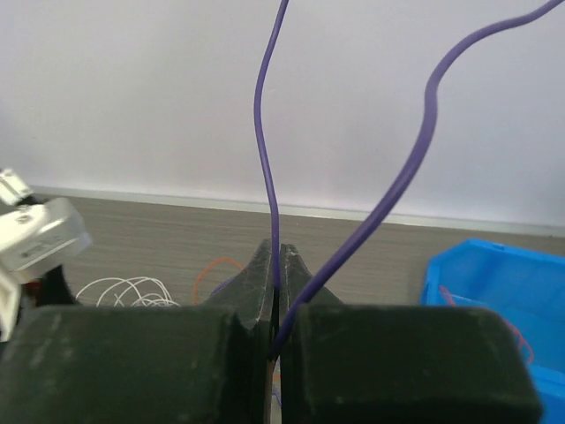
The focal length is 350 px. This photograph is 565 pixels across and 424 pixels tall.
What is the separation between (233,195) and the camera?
0.66m

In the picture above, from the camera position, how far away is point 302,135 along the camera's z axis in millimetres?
538

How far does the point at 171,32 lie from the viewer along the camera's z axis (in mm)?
459

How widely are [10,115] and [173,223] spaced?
350 mm

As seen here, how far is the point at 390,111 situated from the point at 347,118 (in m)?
0.06

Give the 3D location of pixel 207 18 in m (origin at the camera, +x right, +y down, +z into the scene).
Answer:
(-0.097, -0.246, 0.439)

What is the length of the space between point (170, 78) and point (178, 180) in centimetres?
20.6

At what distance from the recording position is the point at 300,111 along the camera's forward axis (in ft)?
1.67

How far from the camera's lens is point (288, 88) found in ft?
1.60

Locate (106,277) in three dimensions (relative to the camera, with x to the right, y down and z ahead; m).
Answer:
(-0.281, 0.105, 0.543)

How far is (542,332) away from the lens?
43.8cm

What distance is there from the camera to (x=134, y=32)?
0.47m

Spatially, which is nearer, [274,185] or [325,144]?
[325,144]

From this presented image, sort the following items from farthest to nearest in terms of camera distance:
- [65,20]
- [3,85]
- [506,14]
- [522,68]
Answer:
[3,85] → [65,20] → [522,68] → [506,14]

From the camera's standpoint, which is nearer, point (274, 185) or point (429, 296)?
point (429, 296)

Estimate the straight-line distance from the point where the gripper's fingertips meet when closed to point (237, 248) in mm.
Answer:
428

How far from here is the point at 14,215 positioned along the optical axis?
0.602 feet

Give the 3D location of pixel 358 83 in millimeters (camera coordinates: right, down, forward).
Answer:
(101, -173, 464)

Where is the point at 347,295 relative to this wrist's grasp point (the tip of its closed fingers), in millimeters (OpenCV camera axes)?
(94, 103, 349)

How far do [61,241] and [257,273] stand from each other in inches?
5.81

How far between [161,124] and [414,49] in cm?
39.5

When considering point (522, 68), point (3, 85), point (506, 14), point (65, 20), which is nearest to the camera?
point (506, 14)

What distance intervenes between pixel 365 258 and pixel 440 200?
0.17 metres

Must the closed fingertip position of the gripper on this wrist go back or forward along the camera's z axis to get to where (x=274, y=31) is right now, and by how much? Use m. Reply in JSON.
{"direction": "forward", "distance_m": 0.281}

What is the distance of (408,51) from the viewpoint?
42.5 centimetres

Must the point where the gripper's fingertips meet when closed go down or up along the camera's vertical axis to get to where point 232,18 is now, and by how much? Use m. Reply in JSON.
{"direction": "up", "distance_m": 0.262}

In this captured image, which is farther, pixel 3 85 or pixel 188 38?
pixel 3 85
